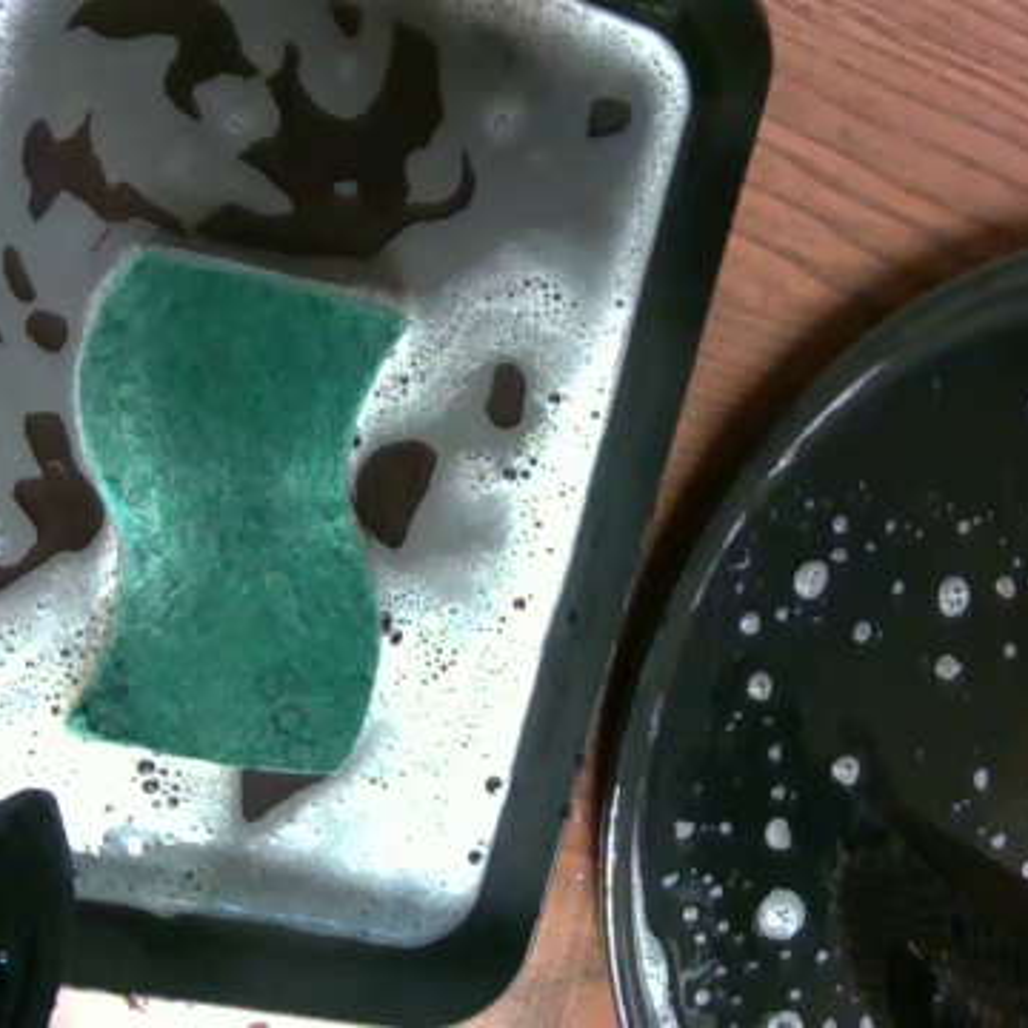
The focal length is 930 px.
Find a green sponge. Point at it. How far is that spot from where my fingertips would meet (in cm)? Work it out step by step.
Where the fingertips would meet: pixel (446, 843), depth ≈ 9.5 cm
Green sponge: pixel (235, 352), depth ≈ 21.3 cm
Forward = object depth - fingertip depth = 21.3 - 9.5 = 11.8 cm
Right of the fingertips ≈ -5.0 cm
Down from the fingertips ≈ -7.1 cm
Total distance = √(forward² + right² + down²) = √(11.8² + (-5.0)² + (-7.1)²) = 14.7 cm
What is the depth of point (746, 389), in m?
0.274
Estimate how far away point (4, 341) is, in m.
0.219
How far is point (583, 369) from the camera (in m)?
0.254
